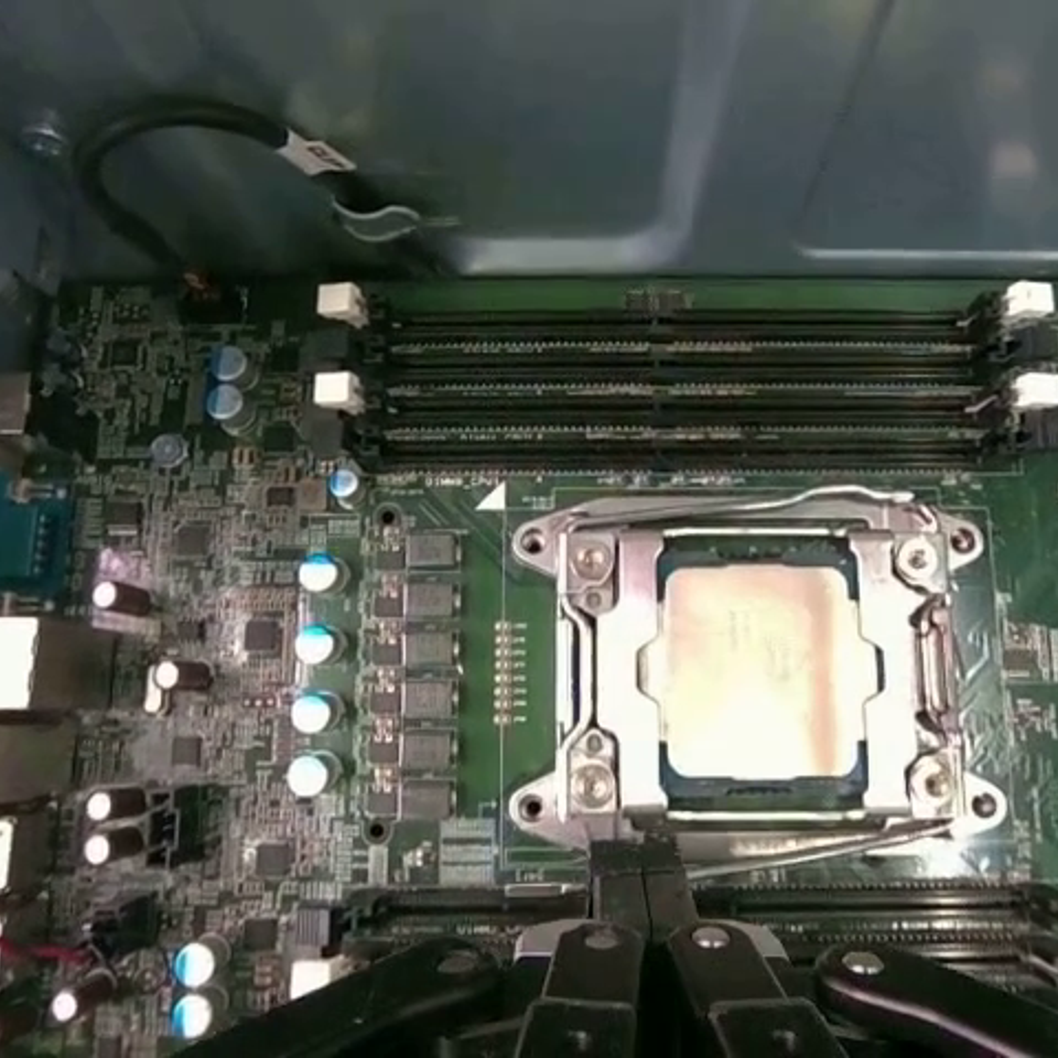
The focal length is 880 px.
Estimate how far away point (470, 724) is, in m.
0.18
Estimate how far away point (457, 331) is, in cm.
19.6
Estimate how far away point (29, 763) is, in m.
0.17
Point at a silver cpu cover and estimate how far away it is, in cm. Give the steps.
Pixel: (759, 671)
Endpoints: (559, 682), (956, 665)
Size in pixels = sqrt((956 - 559)**2 + (682 - 665)**2) = 397 px
Physical size ~ 8.3 cm
Depth = focal length * physical size / size in pixels = 880 * 8.3 / 397 = 18.4 cm
